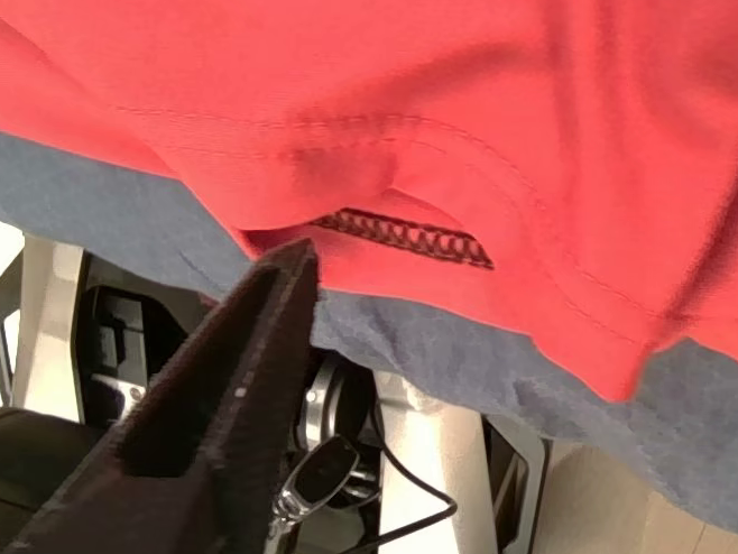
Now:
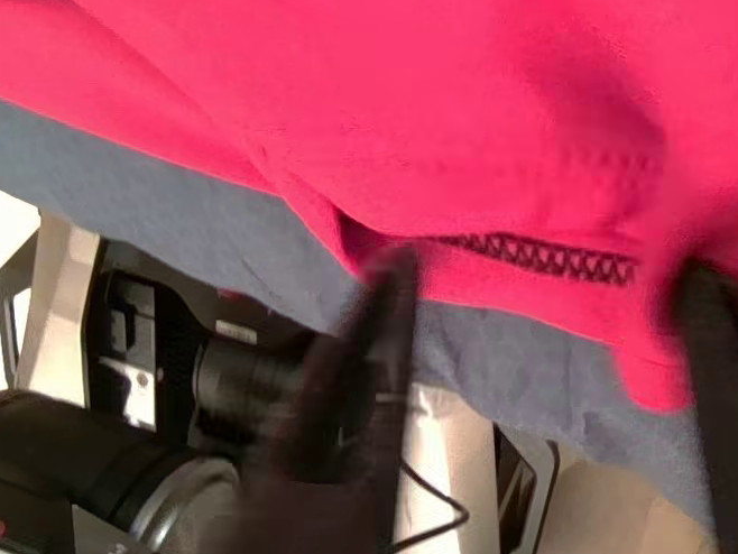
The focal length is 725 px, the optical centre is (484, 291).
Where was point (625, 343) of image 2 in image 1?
[525, 304]
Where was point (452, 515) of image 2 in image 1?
[438, 508]
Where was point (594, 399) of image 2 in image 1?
[520, 368]
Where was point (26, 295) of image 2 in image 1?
[15, 316]
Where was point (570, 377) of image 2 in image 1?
[495, 346]
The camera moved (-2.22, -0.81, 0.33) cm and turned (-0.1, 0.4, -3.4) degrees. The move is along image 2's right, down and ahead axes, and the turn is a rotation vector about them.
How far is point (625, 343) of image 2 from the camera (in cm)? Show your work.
In image 1: (525, 304)
Lens distortion: small
Corrected for the turn = (525, 304) rotated by (0.1, -0.4, 3.4) degrees = (519, 305)
Disparity in x = 519 - 625 = -106 px
Pixels from centre = 519 - 484 = 35 px
Depth = (focal length · move right - pixels from centre · move ahead) / disparity = (725 · (-2.22) - 35 · 0.33) / (-106) = (-1609.5 - 11.55) / (-106) = -1621.05 / (-106) = 15.3 cm
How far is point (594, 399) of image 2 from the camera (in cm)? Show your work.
In image 1: (520, 368)
Lens distortion: small
Corrected for the turn = (520, 368) rotated by (0.1, -0.4, 3.4) degrees = (510, 369)
Disparity in x = 510 - 594 = -84 px
Pixels from centre = 510 - 484 = 26 px
Depth = (focal length · move right - pixels from centre · move ahead) / disparity = (725 · (-2.22) - 26 · 0.33) / (-84) = (-1609.5 - 8.58) / (-84) = -1618.08 / (-84) = 19.3 cm
